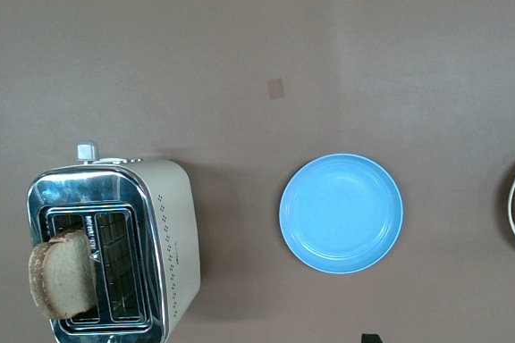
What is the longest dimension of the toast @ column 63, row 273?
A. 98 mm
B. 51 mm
A.
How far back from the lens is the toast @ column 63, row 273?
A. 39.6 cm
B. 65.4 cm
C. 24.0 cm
A.
